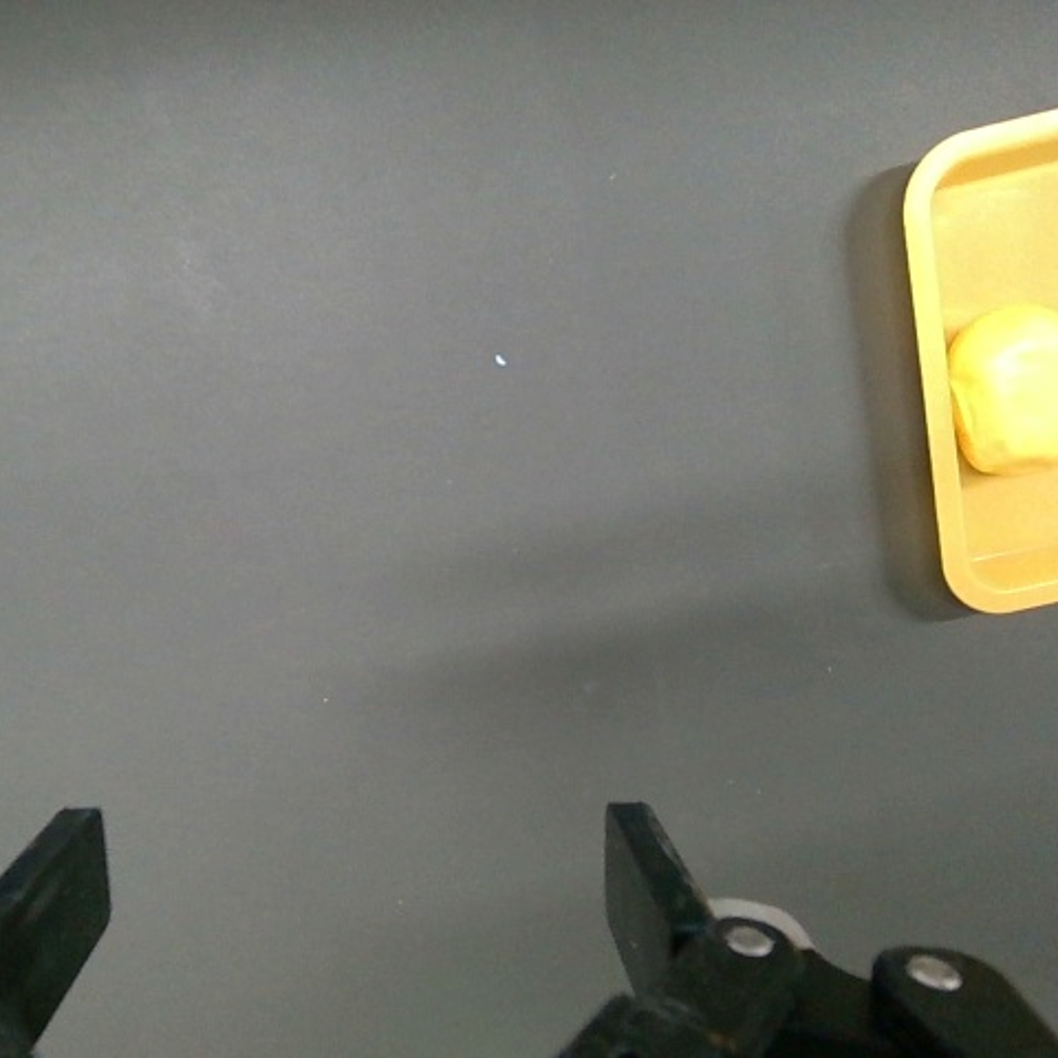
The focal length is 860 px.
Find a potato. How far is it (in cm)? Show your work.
Location: (1019, 389)
Endpoints: (1007, 305), (1030, 466)
Span in pixels = √((1030 - 1007)² + (466 - 305)²) = 163 px
Physical span ≈ 8.7 cm
Distance from the camera = focal length · physical span / span in pixels = 860 · 8.7 / 163 = 45.9 cm
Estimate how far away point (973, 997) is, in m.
0.092
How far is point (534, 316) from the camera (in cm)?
47.7
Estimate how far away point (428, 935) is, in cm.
55.5
